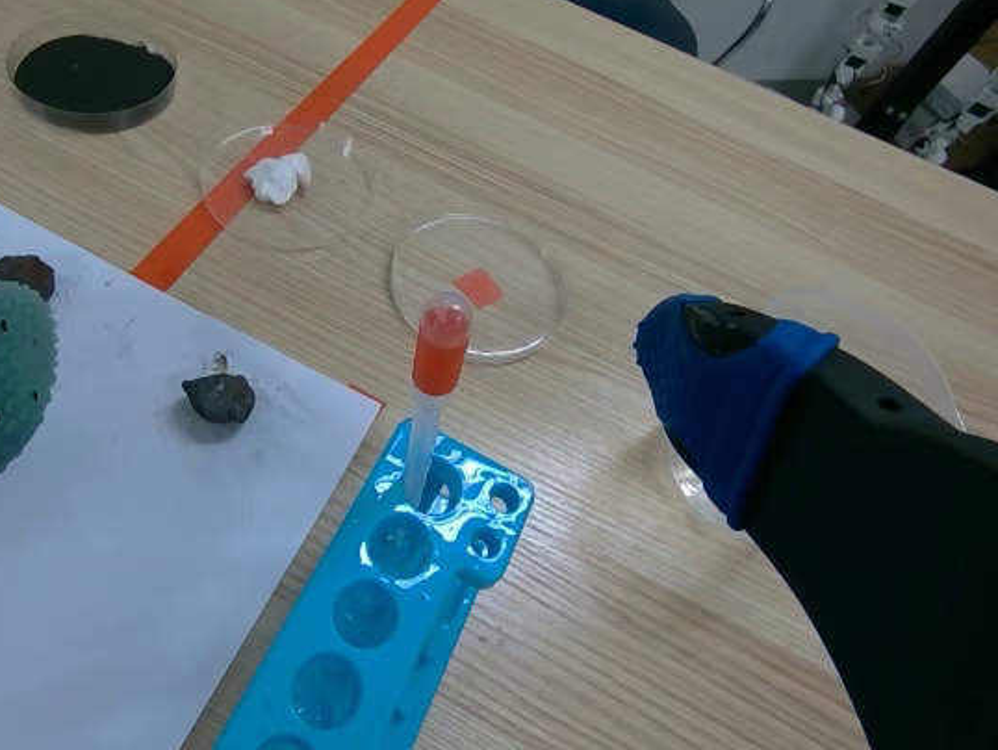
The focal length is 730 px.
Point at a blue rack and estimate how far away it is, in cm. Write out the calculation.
Pixel: (349, 676)
Opposite edges: (311, 580), (449, 657)
Size in pixels = sqrt((449 - 311)**2 + (657 - 580)**2) = 158 px
Actual size ~ 4.7 cm
Depth = focal length * actual size / size in pixels = 730 * 4.7 / 158 = 21.7 cm
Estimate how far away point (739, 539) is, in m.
0.323
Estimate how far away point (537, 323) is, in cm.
37.1
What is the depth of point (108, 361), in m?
0.313
